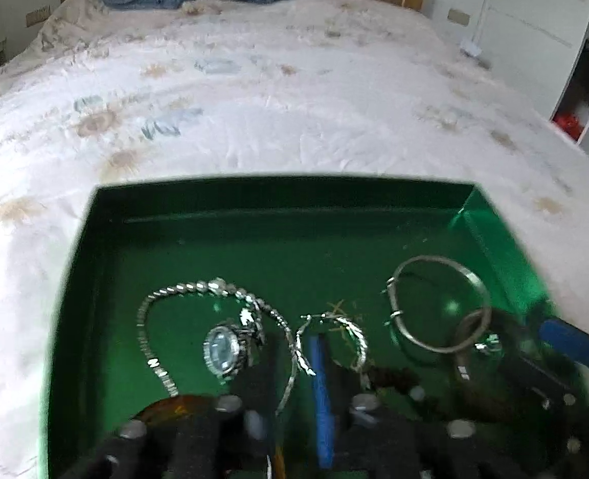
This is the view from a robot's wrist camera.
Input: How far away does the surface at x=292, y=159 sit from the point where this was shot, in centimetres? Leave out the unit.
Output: 27.1
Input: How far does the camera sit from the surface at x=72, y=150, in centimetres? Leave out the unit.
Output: 26.1
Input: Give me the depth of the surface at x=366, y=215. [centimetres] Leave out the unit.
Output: 23.4
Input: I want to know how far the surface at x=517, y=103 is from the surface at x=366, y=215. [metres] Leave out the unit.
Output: 0.773
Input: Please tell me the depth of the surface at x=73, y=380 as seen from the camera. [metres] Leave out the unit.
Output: 0.116
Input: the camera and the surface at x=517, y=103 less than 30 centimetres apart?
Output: no
